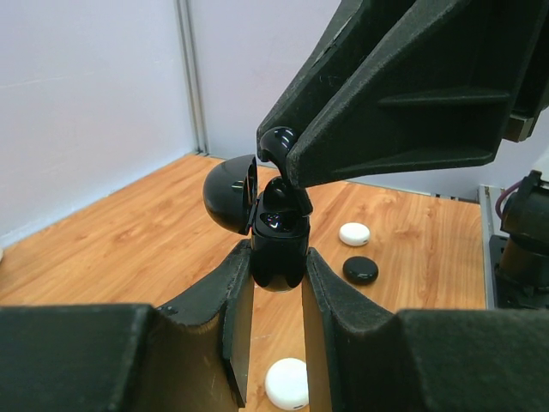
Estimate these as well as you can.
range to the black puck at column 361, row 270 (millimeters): 456
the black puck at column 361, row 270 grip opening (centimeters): 4.6
